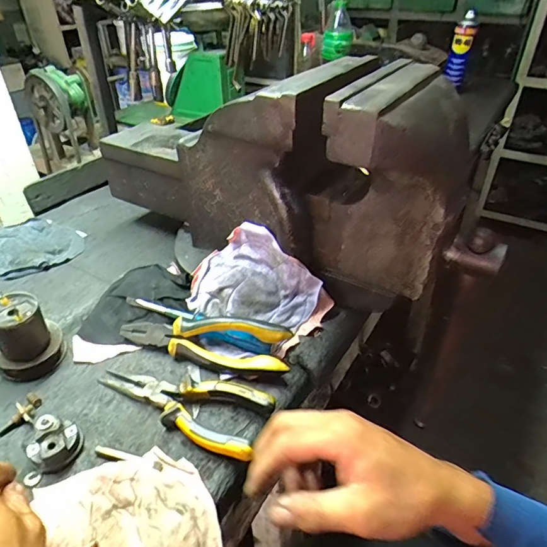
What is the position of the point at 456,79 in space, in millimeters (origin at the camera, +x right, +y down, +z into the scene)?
(623, -662, 1420)

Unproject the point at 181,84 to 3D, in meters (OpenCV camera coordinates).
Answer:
(-0.294, -0.606, 1.339)

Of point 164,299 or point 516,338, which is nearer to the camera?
point 164,299

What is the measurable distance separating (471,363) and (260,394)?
1403 millimetres

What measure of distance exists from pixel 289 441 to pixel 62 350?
0.331m

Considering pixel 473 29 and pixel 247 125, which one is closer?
pixel 247 125

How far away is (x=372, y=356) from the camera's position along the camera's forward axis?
1297 millimetres

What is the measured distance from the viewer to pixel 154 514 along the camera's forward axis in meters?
0.345

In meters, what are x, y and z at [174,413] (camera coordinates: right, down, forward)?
(-0.096, 0.136, 0.404)

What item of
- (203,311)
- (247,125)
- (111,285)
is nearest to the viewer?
(247,125)

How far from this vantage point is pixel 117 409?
43.3cm

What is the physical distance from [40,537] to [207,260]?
0.346m

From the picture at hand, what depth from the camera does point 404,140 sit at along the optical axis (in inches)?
14.25

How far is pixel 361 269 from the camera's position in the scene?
49.6 cm

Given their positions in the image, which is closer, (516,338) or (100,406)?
(100,406)

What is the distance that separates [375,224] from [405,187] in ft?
0.204

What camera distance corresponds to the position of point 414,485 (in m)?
0.277

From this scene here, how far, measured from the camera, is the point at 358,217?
0.459 m

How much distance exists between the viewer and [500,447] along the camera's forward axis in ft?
4.326

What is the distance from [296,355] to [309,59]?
1.086m

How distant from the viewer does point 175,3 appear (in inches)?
29.03

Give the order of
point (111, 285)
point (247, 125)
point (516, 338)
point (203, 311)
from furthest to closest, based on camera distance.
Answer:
point (516, 338) > point (111, 285) > point (203, 311) > point (247, 125)

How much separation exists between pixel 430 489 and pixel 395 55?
63.26 inches
